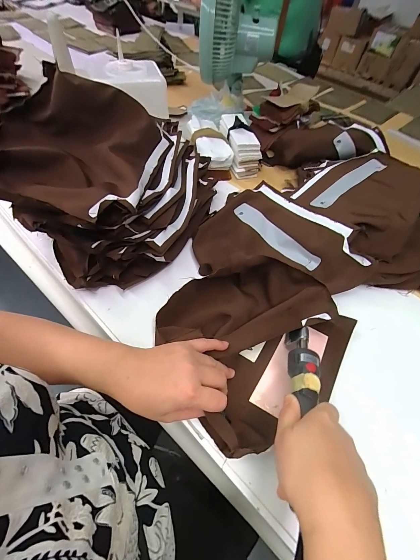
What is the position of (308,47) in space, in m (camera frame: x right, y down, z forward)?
(0.446, -1.048, 1.181)

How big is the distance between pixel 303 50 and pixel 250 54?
78.7 cm

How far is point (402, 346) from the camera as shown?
1.344 ft

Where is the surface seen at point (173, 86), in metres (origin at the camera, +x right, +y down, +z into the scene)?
(-0.128, -0.688, 0.929)

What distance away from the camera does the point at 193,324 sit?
1.260 feet

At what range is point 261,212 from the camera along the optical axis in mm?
506

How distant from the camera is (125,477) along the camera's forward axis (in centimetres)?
30.7

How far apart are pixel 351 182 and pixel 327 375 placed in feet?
1.18

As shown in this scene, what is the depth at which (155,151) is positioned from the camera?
1.530ft

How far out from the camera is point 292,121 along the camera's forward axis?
2.111 ft

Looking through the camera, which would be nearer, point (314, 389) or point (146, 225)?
point (314, 389)

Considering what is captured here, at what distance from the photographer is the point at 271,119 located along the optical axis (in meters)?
0.63

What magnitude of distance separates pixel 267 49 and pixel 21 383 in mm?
810

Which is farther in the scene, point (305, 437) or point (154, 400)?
point (154, 400)

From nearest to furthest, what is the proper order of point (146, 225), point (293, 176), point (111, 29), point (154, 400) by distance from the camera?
point (154, 400) → point (146, 225) → point (293, 176) → point (111, 29)

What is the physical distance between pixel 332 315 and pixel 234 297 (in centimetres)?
14.3

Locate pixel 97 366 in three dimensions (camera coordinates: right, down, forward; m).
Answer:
(-0.124, 0.096, 0.290)

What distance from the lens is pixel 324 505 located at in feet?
0.59

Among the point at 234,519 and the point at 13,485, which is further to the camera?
the point at 234,519

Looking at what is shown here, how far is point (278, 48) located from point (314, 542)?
1.52 meters

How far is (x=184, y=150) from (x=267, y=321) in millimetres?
365

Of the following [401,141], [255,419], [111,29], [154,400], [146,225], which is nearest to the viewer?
[154,400]

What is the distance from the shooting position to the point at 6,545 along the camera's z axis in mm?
163
